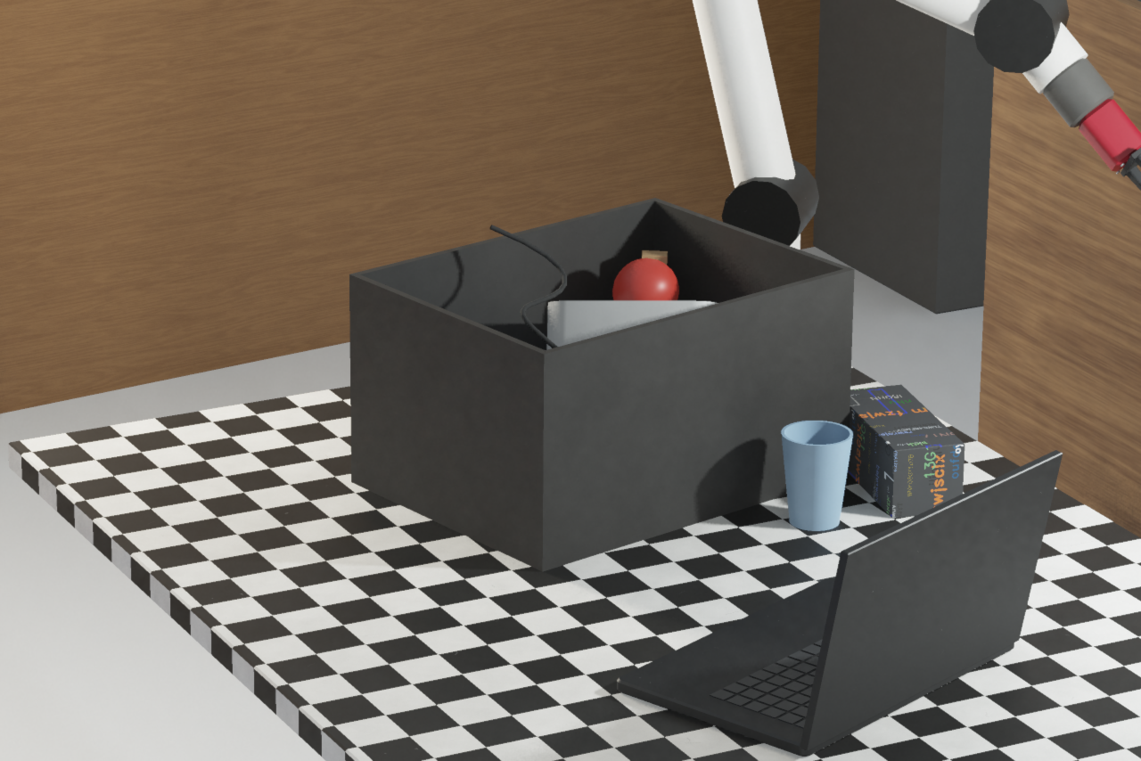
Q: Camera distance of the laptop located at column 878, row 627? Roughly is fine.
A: approximately 3.7 m
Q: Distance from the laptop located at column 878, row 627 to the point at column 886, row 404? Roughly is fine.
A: approximately 0.6 m
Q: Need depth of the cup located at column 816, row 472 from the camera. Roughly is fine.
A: approximately 4.2 m
